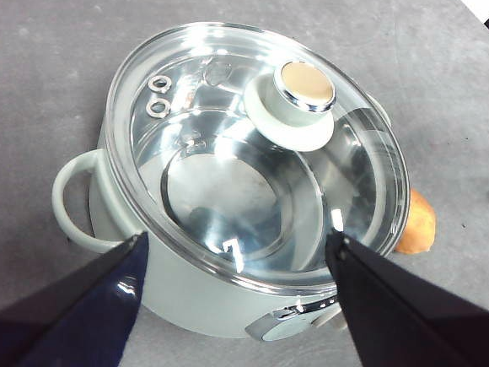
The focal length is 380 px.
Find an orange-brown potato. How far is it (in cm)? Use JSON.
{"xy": [420, 229], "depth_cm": 41.5}
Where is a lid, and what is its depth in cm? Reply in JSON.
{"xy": [245, 206], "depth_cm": 39.2}
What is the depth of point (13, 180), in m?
0.349
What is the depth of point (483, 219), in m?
0.533
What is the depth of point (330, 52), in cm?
63.0
